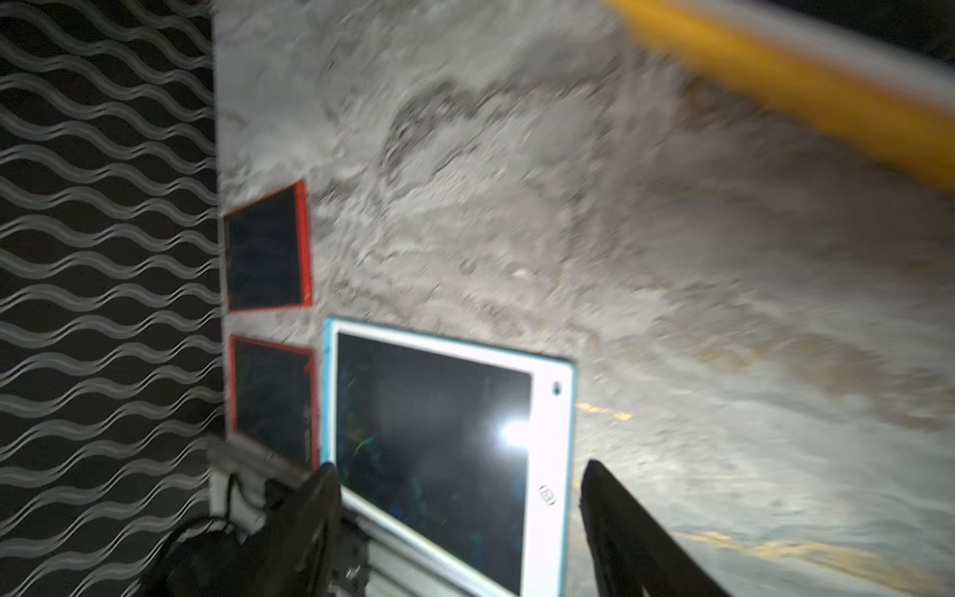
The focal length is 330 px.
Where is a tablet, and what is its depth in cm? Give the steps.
Location: (449, 417)
Opposite edges: (437, 562), (451, 340)
Span in pixels = sqrt((451 - 437)^2 + (562 - 340)^2) = 222 px
True span: about 18.9 cm
Depth = focal length * true span / span in pixels = 330 * 18.9 / 222 = 28.1 cm
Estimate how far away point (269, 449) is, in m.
0.464
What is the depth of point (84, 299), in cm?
46.2
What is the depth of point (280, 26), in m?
0.434
